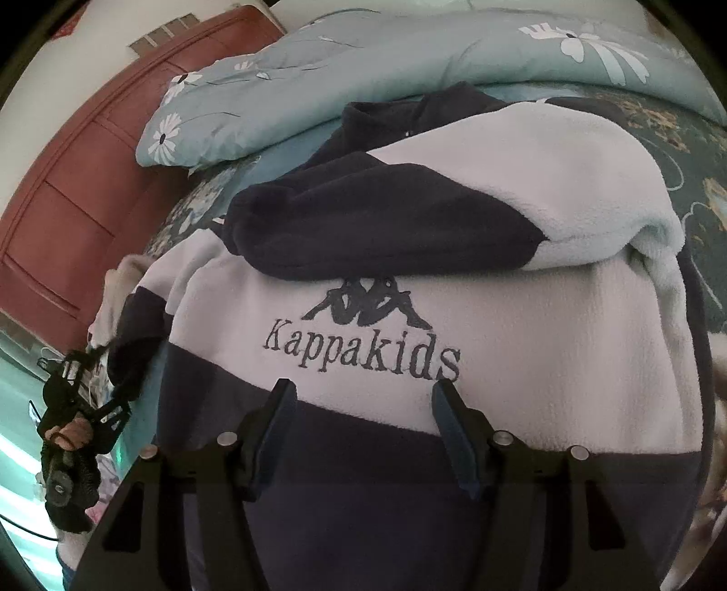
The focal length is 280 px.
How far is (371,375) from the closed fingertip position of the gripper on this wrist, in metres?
0.012

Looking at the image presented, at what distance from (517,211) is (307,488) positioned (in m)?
0.165

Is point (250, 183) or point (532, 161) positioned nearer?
point (532, 161)

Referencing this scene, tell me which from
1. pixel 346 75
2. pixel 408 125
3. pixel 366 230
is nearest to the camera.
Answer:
pixel 366 230

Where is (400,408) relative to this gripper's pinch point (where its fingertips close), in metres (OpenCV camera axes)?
(0.017, 0.008, -0.006)

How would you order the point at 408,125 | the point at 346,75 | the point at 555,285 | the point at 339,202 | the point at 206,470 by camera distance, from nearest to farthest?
1. the point at 206,470
2. the point at 555,285
3. the point at 339,202
4. the point at 408,125
5. the point at 346,75

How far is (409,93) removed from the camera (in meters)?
0.294

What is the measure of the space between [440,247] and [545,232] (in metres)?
0.055

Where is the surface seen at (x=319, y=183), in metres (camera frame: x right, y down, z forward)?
(-0.037, -0.114, 0.227)

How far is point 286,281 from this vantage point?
208mm

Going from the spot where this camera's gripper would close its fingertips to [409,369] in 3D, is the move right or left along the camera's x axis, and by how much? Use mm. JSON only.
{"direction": "right", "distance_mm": 22}

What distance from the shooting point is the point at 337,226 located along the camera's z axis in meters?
0.187

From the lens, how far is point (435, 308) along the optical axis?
14.0cm

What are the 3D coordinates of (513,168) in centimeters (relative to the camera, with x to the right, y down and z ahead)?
(8.4, -8.0, 12.4)

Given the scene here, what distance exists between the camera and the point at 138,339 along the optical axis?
260mm

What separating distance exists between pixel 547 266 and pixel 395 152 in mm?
155

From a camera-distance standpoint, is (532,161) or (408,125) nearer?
(532,161)

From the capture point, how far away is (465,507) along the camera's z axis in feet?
0.282

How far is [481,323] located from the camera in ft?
0.407

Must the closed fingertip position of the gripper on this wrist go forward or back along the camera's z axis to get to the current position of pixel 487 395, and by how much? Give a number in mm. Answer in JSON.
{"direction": "back", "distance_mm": 22}

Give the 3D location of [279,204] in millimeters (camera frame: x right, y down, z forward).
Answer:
(-73, -96, 228)

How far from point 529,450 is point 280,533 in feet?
0.411

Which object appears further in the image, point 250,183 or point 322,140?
point 250,183

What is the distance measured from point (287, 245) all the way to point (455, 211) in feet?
0.401

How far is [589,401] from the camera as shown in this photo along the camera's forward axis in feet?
0.266

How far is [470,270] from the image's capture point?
0.132 m

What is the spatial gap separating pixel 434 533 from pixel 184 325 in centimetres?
23.0
